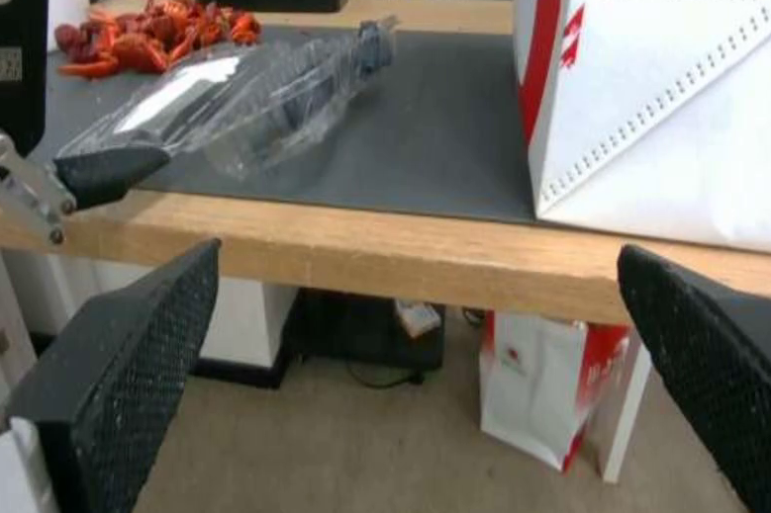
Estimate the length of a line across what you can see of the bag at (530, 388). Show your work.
True size: about 25.6 cm
Edges: (481, 380), (598, 399)
Apparent size = sqrt((598 - 481)^2 + (399 - 380)^2) = 119 px
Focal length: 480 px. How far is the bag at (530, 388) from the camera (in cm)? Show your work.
Distance from the camera = focal length * true size / apparent size = 480 * 25.6 / 119 = 103.3 cm
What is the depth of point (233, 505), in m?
1.06
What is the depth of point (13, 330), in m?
1.19
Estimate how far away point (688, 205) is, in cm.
25.9
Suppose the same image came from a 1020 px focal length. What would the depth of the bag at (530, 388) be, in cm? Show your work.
Distance from the camera = focal length * true size / apparent size = 1020 * 25.6 / 119 = 219.4 cm
